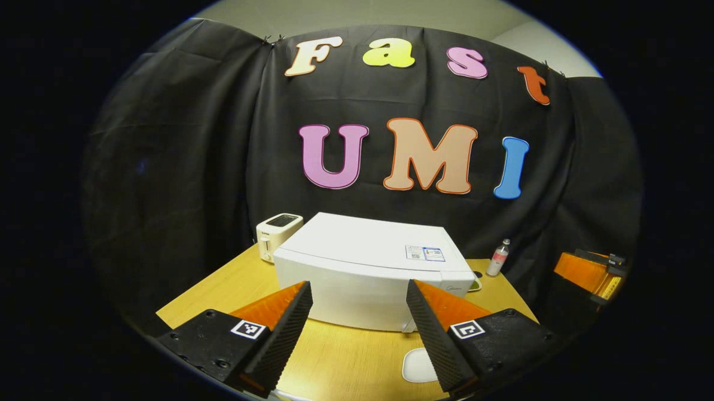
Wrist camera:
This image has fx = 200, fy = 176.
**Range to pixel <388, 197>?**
~73.4 centimeters

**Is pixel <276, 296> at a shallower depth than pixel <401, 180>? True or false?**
True

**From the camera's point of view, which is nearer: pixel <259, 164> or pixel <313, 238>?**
Pixel <313, 238>

